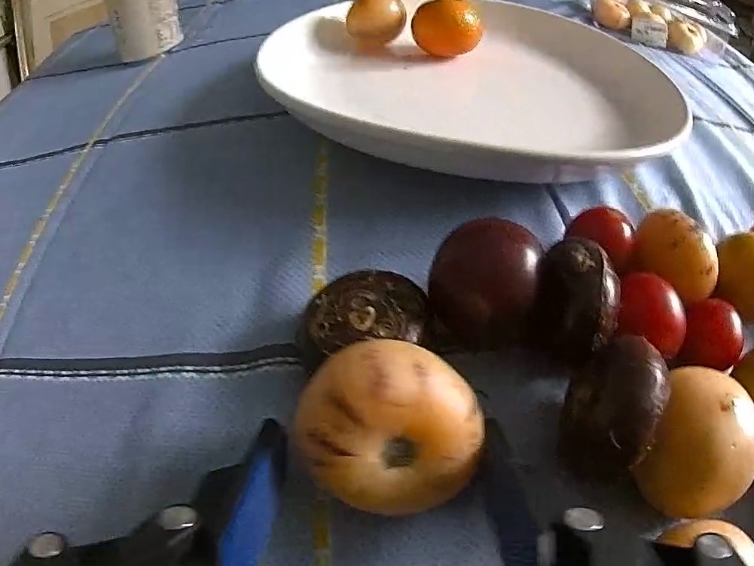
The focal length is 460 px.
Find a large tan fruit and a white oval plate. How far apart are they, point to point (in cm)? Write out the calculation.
Large tan fruit: pixel (389, 426), depth ≈ 9.8 cm
White oval plate: pixel (531, 131), depth ≈ 22.7 cm
Gap in the image plane ≈ 14.4 cm
Depth gap = 22.7 - 9.8 = 12.9 cm
Straight-line distance = √(gap in the image plane² + depth gap²) = √(14.4² + 12.9²) = 19.3 cm
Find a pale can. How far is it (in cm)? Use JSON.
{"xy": [143, 12], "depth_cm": 29.4}
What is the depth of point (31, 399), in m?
0.137
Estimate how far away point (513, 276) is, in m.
0.131
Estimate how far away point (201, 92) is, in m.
0.275
